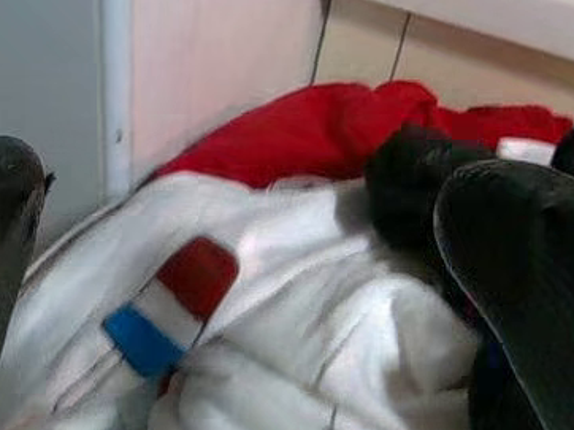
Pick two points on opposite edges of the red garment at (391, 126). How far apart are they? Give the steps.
Real size ≈ 19.6 cm
Edges: (196, 145), (549, 111)
Size in the image = √((549 − 196)² + (145 − 111)²) = 355 px
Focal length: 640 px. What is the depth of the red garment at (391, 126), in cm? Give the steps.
Distance = focal length × real size ÷ size in the image = 640 × 19.6 ÷ 355 = 35.3 cm
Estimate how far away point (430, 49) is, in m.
0.456
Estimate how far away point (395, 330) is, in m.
0.184
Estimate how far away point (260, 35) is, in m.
0.417
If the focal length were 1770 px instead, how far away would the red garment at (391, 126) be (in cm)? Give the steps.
Distance = focal length × real size ÷ size in the image = 1770 × 19.6 ÷ 355 = 97.7 cm
